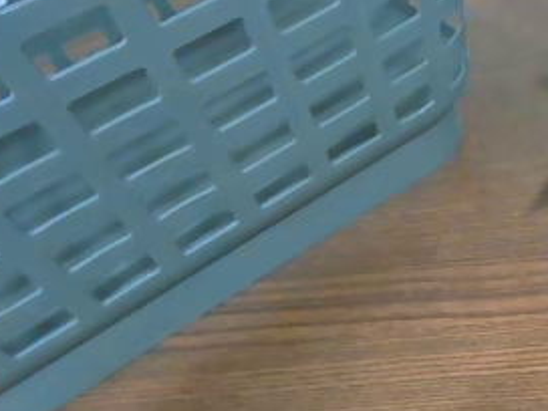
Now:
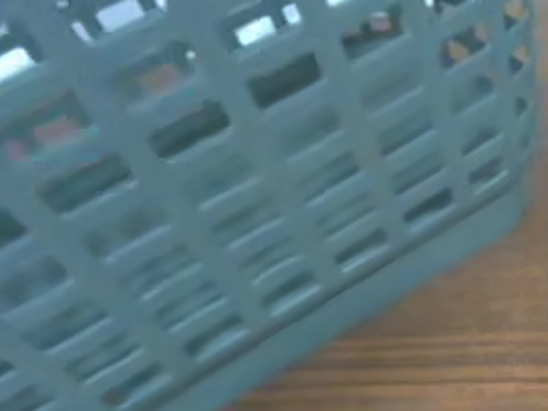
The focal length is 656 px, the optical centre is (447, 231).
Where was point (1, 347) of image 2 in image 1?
out of view
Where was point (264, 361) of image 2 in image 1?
[181, 305]
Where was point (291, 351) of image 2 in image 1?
[209, 294]
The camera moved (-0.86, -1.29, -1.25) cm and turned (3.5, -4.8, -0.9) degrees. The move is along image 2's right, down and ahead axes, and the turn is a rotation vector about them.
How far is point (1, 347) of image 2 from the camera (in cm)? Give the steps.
Same point in image 1: out of view, so can't triangulate
Depth ~ 23.1 cm
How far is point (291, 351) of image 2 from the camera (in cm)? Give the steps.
Same point in image 1: (209, 294)
Lens distortion: small
With the camera's turn undone = (209, 294) rotated by (-3.5, 4.8, 0.9) degrees = (267, 329)
Parallax in x = 267 - 291 = -24 px
Pixels from centre = 267 - 447 = -180 px
Depth = (focal length * move right - pixels from centre * move ahead) / parallax = (656 * (-0.86) - (-180) * (-1.25)) / (-24) = (-564.16 - 225) / (-24) = -789.16 / (-24) = 32.9 cm
